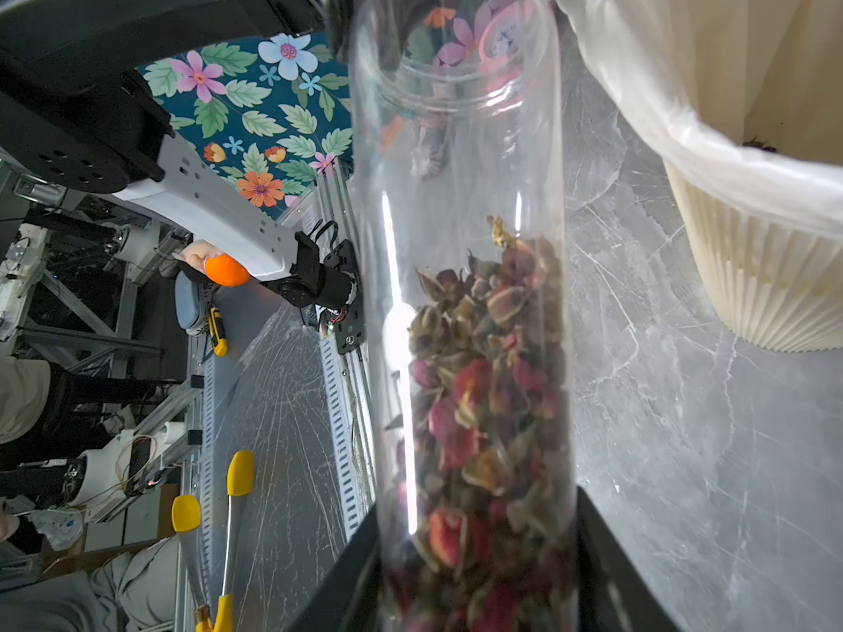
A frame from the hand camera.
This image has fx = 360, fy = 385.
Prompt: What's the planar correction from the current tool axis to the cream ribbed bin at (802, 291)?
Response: Right by 13.9 centimeters; up by 2.4 centimeters.

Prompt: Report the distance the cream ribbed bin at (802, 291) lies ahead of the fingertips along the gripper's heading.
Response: About 7.6 centimeters.

